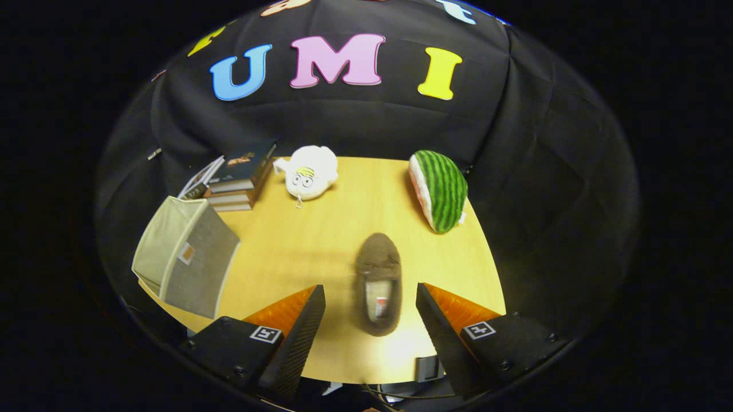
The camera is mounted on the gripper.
<question>camera to the white plush toy @ <309, 171> distance pls
Answer in a sentence.</question>
<answer>The depth is 0.481 m.</answer>
<question>Is the spot at <487, 185> located more distant from the camera compared to the watermelon-slice plush @ <439, 189>? (yes/no)</question>
<answer>Yes.</answer>
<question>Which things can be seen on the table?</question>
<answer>There is a brown slipper, a white plush toy, a watermelon plush, a stack of books and a grey fabric box.</answer>
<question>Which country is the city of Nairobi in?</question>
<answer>Nairobi is in Kenya.</answer>
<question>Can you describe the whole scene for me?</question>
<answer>A gripper with two dark and orange fingers reaches over a light wooden table holding a brown slipper, a white plush toy, a watermelon plush, some books and a grey fabric box. Behind the table hangs a black cloth decorated with colourful letters.</answer>
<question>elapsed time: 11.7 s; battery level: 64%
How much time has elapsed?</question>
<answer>The elapsed time is 11.7 s.</answer>
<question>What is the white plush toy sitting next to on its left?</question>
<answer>The stacked books</answer>
<question>How far away from the viewer does the spot at <310, 251> sit? Answer in a sentence.</question>
<answer>I'd say 0.403 m.</answer>
<question>For this image, determine the depth of the brown fuzzy slipper @ <378, 283>. Tell me briefly.</question>
<answer>Looks like 0.311 m.</answer>
